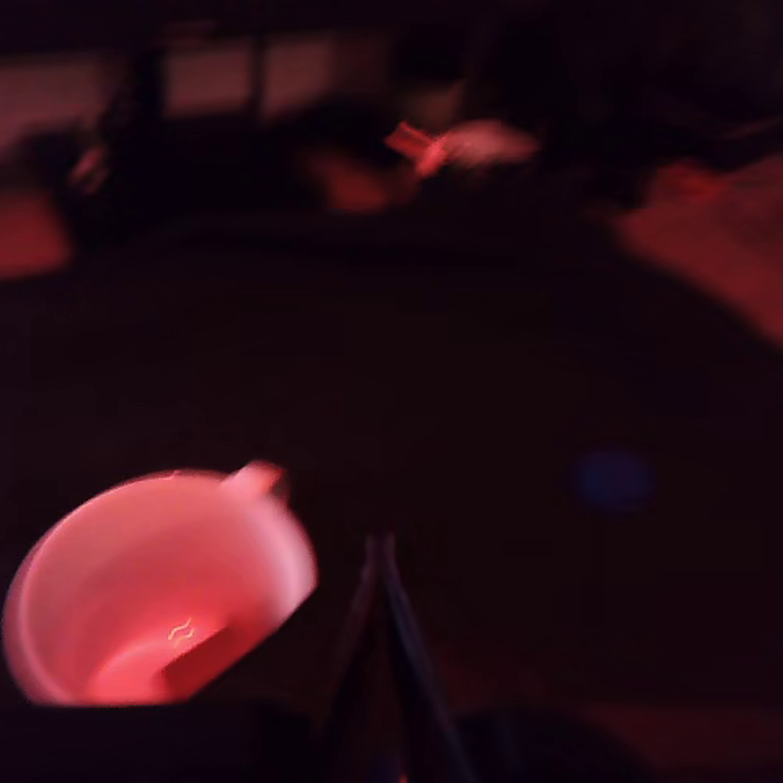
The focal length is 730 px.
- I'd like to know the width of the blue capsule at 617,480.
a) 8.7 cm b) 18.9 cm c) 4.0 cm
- c)
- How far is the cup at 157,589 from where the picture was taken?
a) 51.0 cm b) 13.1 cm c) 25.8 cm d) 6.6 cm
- c)
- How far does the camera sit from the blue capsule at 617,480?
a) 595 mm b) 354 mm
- b)
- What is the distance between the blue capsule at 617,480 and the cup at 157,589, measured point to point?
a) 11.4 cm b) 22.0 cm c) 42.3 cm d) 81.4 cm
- b)
